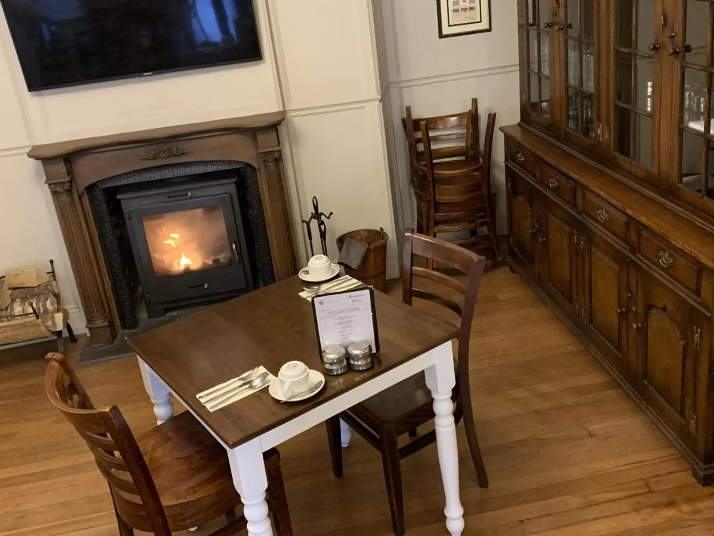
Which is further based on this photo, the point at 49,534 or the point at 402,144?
the point at 402,144

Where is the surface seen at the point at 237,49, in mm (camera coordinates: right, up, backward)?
(-611, 1116, -3787)

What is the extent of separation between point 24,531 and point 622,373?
2403mm

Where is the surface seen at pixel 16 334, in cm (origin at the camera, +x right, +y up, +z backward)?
(-172, -34, -384)

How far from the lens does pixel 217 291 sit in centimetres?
413

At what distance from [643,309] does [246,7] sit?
2.39 m

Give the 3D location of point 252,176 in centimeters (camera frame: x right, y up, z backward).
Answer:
(-55, 49, -394)

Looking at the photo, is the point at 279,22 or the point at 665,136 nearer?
the point at 665,136

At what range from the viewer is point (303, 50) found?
3842mm

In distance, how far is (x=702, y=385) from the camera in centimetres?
243

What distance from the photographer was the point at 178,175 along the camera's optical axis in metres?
3.91

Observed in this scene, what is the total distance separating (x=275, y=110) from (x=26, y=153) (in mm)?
1284

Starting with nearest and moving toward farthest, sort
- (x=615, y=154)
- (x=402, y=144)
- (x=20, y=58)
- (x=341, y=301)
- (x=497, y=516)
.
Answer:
(x=341, y=301) → (x=497, y=516) → (x=615, y=154) → (x=20, y=58) → (x=402, y=144)

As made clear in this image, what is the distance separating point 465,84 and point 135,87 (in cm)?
190

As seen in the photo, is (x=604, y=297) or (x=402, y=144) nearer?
(x=604, y=297)

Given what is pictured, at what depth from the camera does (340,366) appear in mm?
2082

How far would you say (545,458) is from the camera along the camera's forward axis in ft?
9.21

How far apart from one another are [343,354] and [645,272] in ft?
4.16

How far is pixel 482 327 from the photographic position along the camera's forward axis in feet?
12.4

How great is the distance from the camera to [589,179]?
3075mm

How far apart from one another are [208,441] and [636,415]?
1.69 m

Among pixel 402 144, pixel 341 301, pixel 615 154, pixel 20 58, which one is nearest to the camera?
pixel 341 301

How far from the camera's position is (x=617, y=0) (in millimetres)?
2844
